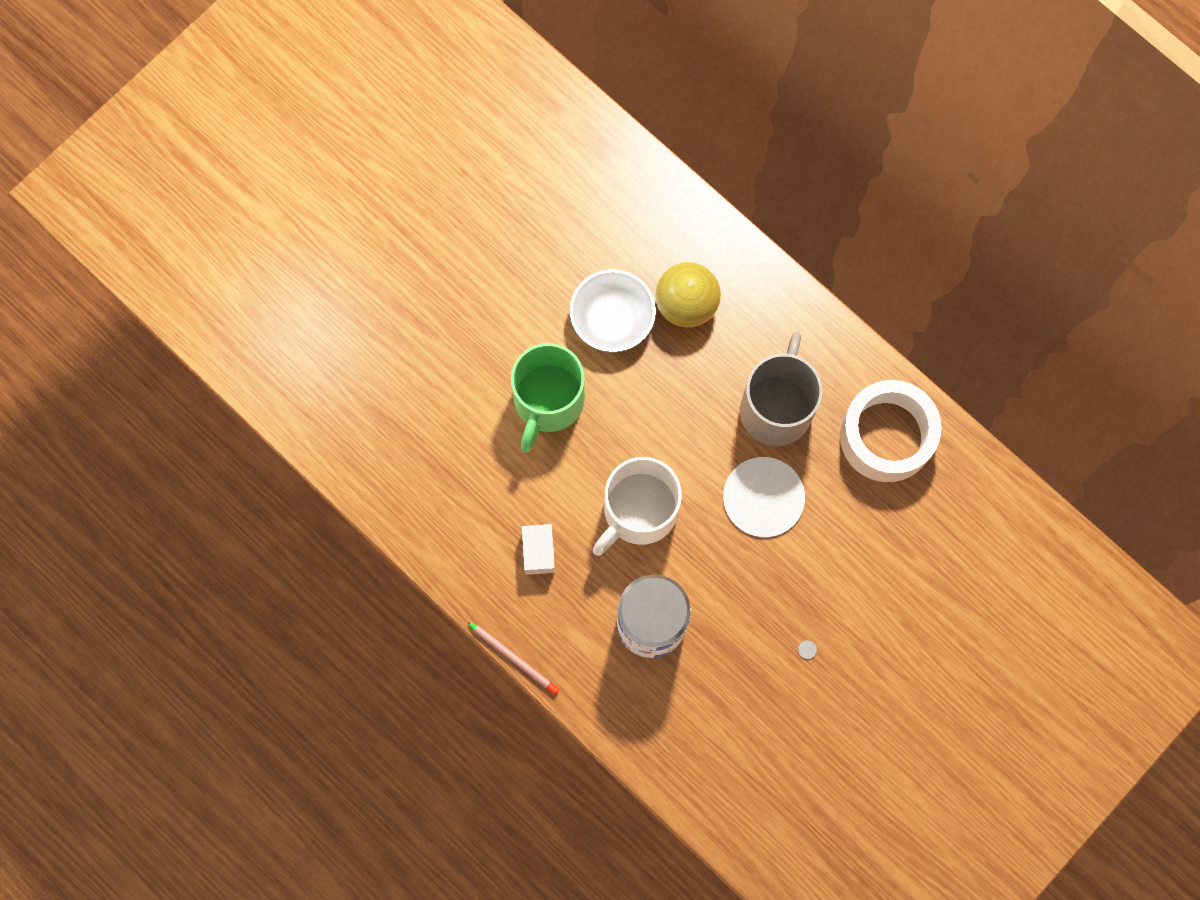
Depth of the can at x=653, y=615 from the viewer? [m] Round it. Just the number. 1.9
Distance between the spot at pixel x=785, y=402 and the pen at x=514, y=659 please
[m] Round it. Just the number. 0.4
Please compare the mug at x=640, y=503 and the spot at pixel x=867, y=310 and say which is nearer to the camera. mug at x=640, y=503
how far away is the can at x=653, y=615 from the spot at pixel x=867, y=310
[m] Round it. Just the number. 1.0
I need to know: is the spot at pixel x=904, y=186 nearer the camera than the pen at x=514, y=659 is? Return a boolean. false
